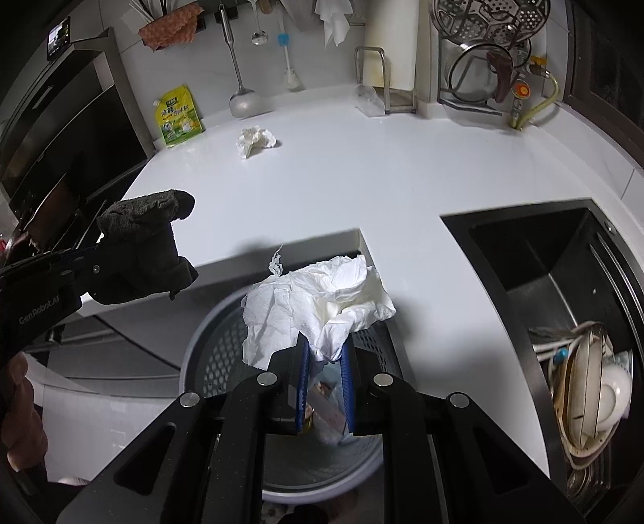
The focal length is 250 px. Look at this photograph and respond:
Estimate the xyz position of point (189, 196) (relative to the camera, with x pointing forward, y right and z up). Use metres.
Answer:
(0.156, -0.098, 0.057)

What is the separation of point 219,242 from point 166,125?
0.600 meters

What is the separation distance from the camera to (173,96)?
19.19 inches

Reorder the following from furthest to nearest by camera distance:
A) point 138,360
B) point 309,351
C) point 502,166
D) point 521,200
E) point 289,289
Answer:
point 138,360 → point 502,166 → point 521,200 → point 289,289 → point 309,351

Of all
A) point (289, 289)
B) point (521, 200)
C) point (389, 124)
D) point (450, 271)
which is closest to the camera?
point (289, 289)

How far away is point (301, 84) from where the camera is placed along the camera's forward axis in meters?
0.566

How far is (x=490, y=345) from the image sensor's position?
0.544 ft

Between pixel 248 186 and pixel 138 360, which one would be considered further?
pixel 138 360

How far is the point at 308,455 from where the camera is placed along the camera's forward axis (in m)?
0.331

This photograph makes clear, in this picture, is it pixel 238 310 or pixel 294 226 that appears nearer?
pixel 294 226

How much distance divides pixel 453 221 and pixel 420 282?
0.323 ft

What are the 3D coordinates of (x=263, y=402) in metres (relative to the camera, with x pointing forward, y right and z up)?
(0.067, -0.019, -0.039)

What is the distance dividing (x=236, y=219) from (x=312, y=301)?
0.729 ft

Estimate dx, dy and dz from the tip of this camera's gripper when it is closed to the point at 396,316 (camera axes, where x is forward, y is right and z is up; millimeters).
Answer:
(66, 58, 3)

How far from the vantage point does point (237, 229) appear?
0.283m

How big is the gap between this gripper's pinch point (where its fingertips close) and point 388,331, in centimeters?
8.2

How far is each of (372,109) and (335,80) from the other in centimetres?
23.0

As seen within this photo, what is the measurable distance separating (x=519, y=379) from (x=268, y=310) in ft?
0.667

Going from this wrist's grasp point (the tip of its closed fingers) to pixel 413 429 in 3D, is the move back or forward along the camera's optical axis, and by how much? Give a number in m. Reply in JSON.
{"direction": "back", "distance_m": 0.075}

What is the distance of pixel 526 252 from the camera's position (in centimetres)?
30.5

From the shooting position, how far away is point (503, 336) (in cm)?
16.7

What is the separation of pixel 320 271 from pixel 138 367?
71.7cm

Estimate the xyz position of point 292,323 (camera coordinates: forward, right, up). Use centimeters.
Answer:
(12.1, -1.6, -2.4)

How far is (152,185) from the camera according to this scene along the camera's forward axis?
1.402 feet

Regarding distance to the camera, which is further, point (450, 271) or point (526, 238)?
point (526, 238)

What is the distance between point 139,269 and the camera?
0.143 m

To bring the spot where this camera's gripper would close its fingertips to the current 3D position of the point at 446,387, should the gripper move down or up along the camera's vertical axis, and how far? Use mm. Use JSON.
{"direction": "down", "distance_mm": 47}
